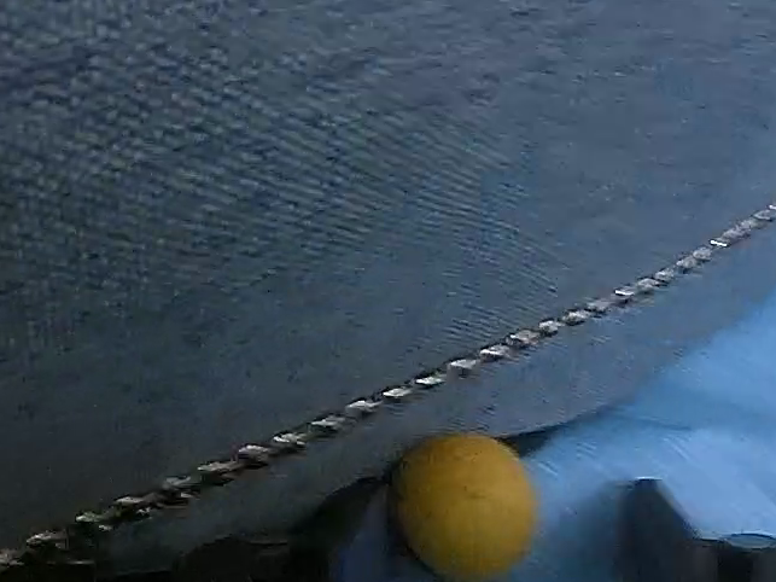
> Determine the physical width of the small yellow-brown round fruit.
Approximately 0.9in
